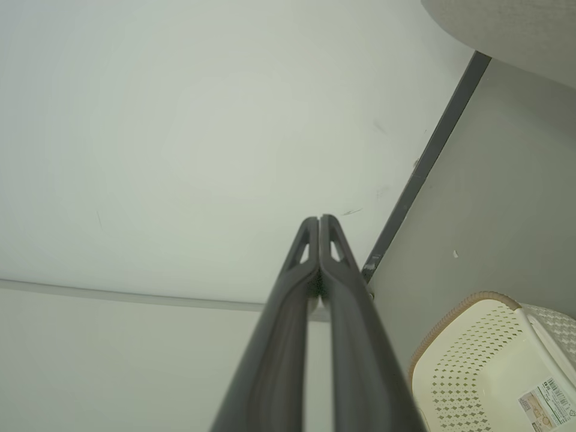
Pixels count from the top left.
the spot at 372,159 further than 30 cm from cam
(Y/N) Y
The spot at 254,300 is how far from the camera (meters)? It's about 1.062 m away.
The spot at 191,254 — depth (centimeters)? 90.2 cm.
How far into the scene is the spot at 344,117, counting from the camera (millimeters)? Somewhere near 676 mm.
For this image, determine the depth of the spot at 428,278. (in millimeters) 729 mm, roughly.
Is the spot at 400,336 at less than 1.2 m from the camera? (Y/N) Y
